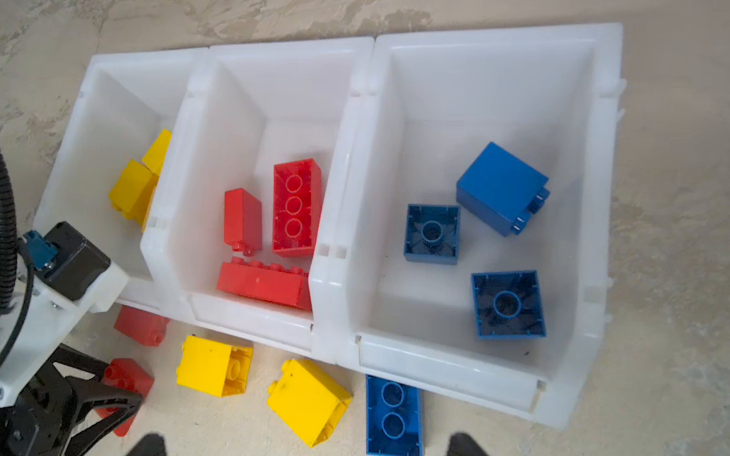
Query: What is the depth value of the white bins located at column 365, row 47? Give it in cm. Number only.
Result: 24.3
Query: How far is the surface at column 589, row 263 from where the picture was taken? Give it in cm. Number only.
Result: 18.8
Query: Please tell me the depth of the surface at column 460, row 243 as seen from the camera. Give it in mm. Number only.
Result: 276
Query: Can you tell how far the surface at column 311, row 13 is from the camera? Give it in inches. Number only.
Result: 14.4
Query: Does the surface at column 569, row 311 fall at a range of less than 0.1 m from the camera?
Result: No.
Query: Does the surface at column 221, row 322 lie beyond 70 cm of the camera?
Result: No.
